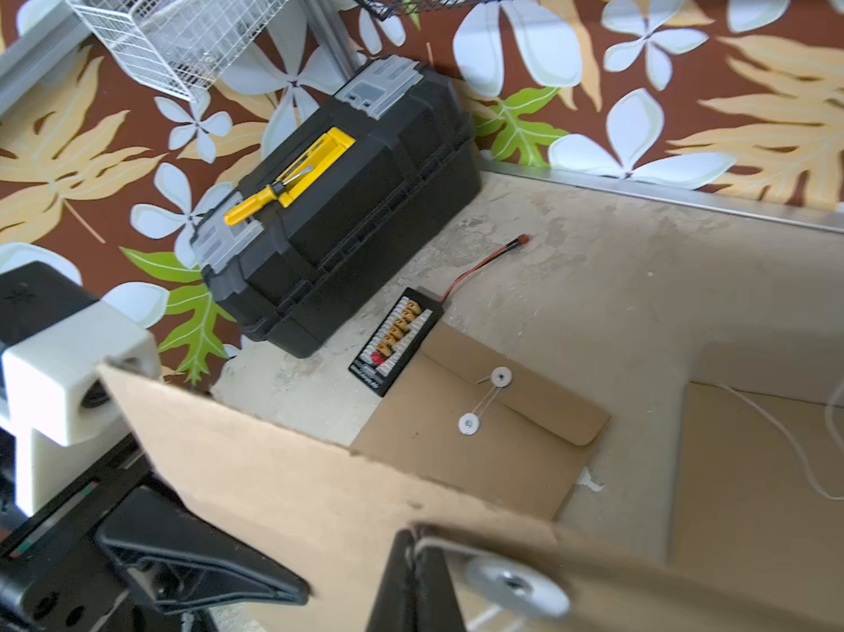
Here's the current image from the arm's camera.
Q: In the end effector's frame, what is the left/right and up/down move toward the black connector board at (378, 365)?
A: Left 4.8 cm, down 17.4 cm.
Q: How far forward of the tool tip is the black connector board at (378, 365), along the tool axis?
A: 37.6 cm.
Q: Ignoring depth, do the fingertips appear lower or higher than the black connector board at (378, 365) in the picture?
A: Lower.
